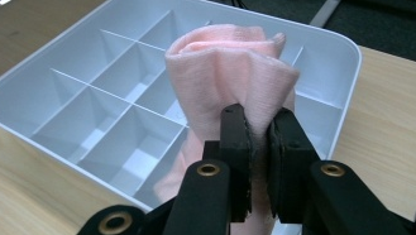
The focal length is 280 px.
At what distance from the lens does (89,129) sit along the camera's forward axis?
0.318m

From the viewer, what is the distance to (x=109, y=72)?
0.317m

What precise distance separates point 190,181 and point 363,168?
26.5cm

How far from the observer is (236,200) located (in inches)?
3.07

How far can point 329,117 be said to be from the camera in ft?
0.858

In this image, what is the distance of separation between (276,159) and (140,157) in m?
0.245

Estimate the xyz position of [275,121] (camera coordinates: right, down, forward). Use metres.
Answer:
(0.022, 0.001, 0.089)

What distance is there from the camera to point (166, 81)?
315 mm

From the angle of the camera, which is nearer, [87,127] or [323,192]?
[323,192]

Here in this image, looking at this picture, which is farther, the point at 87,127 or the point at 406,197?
the point at 87,127

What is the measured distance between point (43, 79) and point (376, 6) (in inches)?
66.22

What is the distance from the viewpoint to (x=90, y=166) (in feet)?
0.823

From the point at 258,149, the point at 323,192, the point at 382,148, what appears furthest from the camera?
the point at 382,148

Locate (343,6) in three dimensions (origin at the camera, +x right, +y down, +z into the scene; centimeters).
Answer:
(75.9, -62.1, 146.1)

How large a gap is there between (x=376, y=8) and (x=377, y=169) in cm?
153.6

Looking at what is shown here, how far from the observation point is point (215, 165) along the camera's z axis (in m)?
0.072

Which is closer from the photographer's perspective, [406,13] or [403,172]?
[403,172]

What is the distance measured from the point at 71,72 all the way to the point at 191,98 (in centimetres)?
29.3

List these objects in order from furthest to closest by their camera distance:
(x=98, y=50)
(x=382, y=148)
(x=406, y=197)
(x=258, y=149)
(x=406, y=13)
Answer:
(x=406, y=13) > (x=98, y=50) > (x=382, y=148) > (x=406, y=197) > (x=258, y=149)

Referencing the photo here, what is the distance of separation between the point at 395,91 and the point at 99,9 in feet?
1.249

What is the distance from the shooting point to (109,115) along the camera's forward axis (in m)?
0.333

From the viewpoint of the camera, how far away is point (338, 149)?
287 mm

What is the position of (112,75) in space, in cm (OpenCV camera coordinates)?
(-10.9, -4.9, 32.2)
